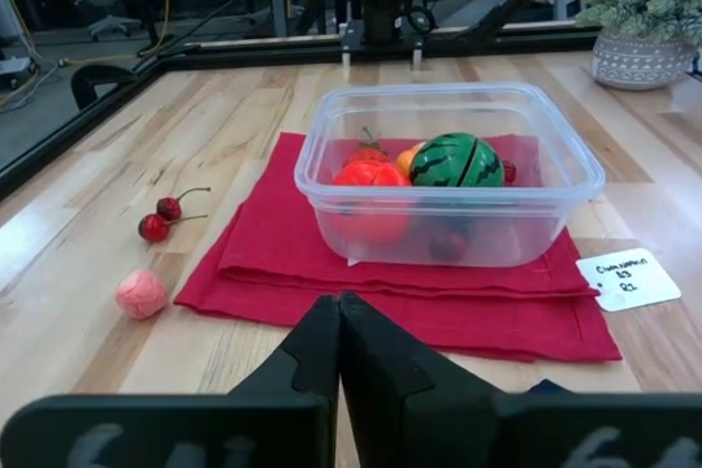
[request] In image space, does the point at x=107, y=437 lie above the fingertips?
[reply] no
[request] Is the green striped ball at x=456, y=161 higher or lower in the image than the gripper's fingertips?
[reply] higher
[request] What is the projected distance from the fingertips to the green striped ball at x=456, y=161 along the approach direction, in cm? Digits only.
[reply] 17.2
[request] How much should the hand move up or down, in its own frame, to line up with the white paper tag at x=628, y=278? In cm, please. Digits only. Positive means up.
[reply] -5.3
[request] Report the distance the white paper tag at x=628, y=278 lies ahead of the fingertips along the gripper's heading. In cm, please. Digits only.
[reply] 13.2
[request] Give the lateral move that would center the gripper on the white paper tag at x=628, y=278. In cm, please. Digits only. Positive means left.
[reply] -19.0
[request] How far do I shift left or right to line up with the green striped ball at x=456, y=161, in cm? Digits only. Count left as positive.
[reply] -9.2
